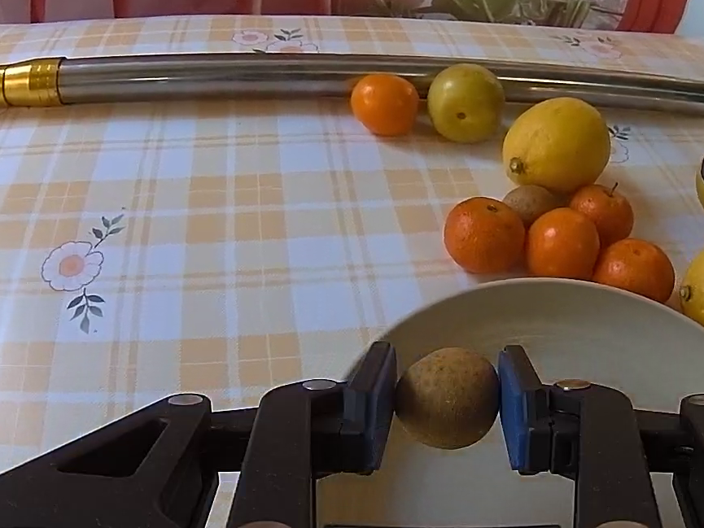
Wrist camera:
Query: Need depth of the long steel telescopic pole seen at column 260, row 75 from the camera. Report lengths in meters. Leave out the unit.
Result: 0.352
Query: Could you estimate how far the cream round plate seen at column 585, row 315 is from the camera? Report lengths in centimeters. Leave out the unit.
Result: 25.3
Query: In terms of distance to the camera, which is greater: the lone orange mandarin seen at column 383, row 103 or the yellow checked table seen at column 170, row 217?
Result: lone orange mandarin
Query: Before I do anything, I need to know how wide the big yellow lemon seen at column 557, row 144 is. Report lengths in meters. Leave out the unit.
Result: 0.056
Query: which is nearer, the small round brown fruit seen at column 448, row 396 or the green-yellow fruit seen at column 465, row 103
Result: small round brown fruit
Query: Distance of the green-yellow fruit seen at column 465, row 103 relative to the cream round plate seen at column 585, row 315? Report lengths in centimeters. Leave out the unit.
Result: 14.6
